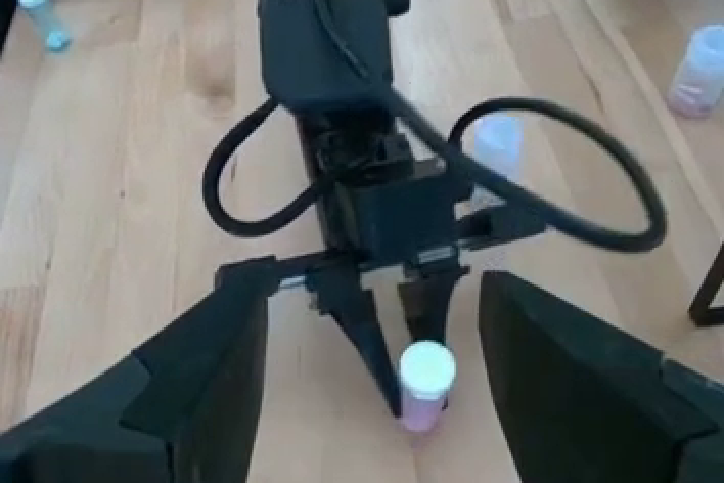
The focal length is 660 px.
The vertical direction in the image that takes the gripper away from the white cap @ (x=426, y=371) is up.
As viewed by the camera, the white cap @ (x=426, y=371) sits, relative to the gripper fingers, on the right.
